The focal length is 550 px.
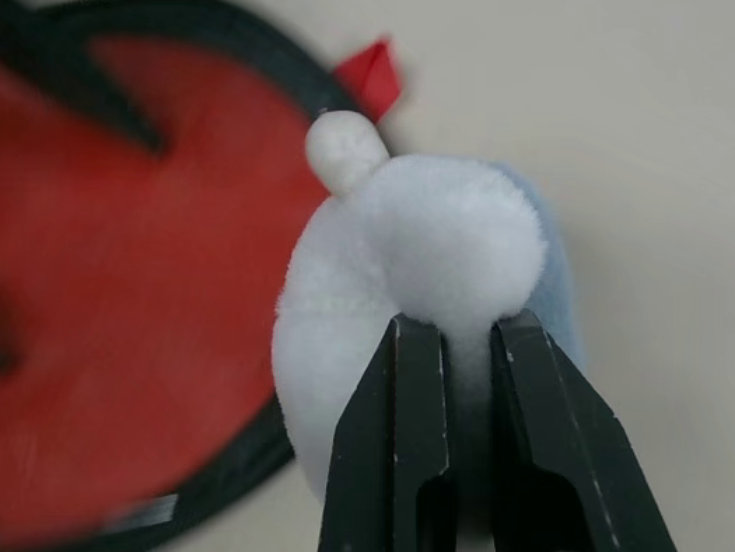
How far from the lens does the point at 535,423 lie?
0.216 feet

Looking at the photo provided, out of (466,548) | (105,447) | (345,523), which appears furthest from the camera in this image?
(105,447)

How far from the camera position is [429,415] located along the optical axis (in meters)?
0.067

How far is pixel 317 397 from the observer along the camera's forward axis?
0.320ft

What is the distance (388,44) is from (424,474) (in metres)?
0.173

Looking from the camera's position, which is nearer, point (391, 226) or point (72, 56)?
point (391, 226)

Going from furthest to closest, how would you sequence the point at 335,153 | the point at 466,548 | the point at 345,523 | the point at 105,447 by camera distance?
the point at 105,447, the point at 335,153, the point at 466,548, the point at 345,523

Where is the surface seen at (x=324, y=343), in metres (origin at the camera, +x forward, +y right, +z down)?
(0.099, -0.008, 0.012)

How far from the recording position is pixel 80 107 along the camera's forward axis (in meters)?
0.171

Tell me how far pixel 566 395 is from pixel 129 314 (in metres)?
0.140

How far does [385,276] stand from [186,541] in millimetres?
103

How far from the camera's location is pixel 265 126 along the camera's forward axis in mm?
190

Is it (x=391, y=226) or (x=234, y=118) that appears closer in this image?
(x=391, y=226)

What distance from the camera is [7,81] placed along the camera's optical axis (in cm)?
17.4

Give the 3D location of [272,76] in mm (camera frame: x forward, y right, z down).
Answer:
(194, -33, -70)

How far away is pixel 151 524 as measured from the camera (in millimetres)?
148

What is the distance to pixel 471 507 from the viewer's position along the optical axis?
0.256ft

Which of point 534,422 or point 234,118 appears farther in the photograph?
point 234,118

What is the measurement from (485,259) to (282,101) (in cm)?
13.2

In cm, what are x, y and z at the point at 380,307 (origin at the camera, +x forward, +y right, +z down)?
(9.4, 0.2, 0.5)

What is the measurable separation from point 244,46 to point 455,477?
0.581 ft

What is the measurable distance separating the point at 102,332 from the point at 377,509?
0.135m

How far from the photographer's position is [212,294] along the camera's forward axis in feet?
0.568
